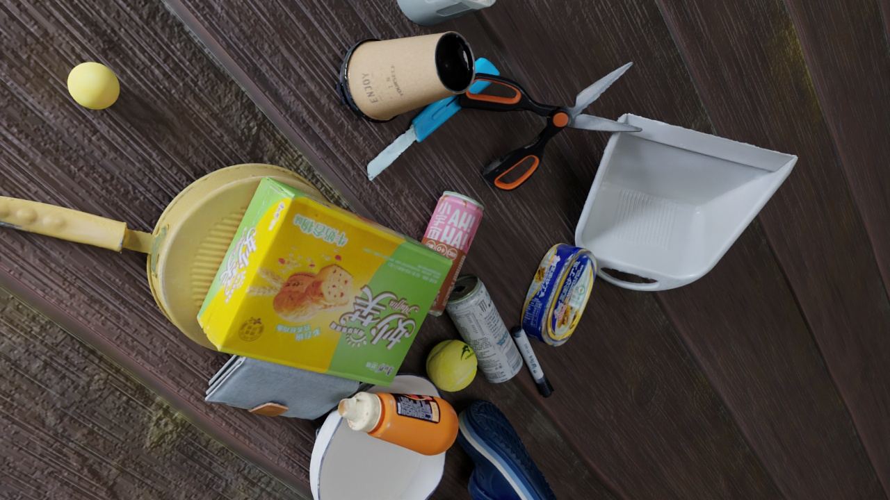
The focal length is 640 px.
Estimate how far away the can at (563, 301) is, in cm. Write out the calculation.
Opposite edges: (578, 246), (539, 340)
Physical size across the view ≈ 14.5 cm
Size in the image = sqrt((578 - 539)^2 + (340 - 246)^2) = 102 px
Depth = focal length * physical size / size in the image = 640 * 14.5 / 102 = 91.0 cm
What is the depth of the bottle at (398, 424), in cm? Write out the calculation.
Opposite edges: (342, 400), (456, 437)
Physical size across the view ≈ 13.3 cm
Size in the image = sqrt((456 - 342)^2 + (437 - 400)^2) = 120 px
Depth = focal length * physical size / size in the image = 640 * 13.3 / 120 = 70.9 cm
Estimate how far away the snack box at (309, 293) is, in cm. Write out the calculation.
Opposite edges: (225, 253), (415, 336)
Physical size across the view ≈ 20.8 cm
Size in the image = sqrt((415 - 225)^2 + (336 - 253)^2) = 207 px
Depth = focal length * physical size / size in the image = 640 * 20.8 / 207 = 64.3 cm
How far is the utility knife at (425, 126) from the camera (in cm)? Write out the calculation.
Opposite edges: (368, 179), (492, 63)
Physical size across the view ≈ 20.5 cm
Size in the image = sqrt((492 - 368)^2 + (179 - 63)^2) = 170 px
Depth = focal length * physical size / size in the image = 640 * 20.5 / 170 = 77.2 cm
